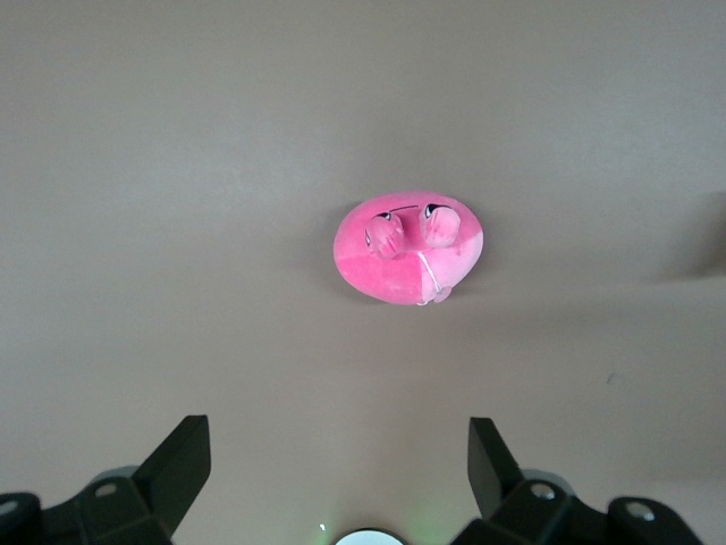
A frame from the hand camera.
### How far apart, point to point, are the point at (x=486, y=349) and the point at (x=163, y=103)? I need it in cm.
About 60.1 cm.

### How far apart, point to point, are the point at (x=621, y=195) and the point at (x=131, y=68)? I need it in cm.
About 72.9 cm.

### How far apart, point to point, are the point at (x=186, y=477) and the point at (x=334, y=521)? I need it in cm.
About 69.4 cm.

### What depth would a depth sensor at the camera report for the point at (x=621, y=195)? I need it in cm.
61.9 cm from the camera.

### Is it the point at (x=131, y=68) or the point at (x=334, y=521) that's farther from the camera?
That would be the point at (x=334, y=521).

